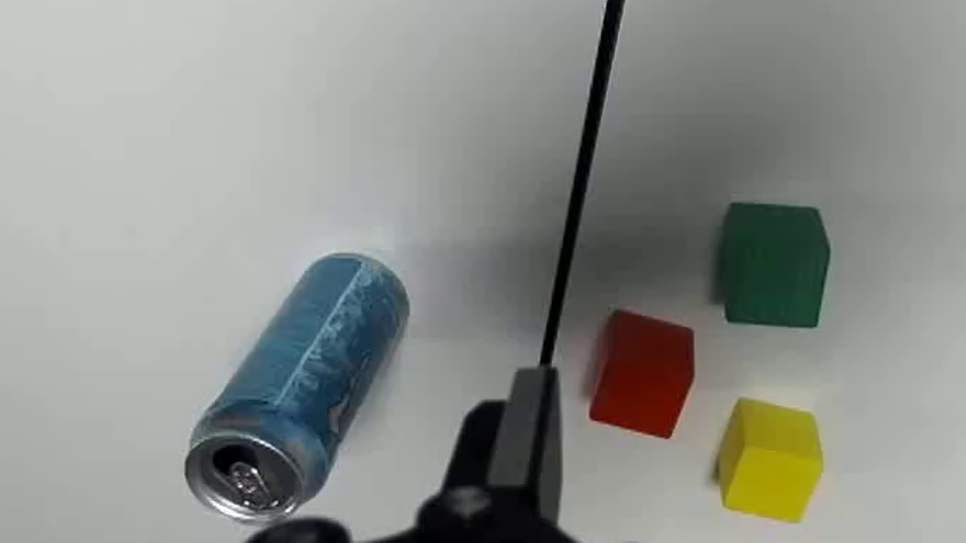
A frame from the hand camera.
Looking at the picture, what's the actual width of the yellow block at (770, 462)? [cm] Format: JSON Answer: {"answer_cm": 6.1}
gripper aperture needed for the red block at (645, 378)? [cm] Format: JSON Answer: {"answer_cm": 5.0}
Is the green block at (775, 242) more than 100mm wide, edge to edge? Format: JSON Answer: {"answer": false}
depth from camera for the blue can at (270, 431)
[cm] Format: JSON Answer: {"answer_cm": 42.7}
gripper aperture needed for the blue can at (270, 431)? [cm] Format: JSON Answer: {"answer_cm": 5.8}
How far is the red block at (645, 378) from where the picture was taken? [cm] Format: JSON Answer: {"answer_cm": 53.3}
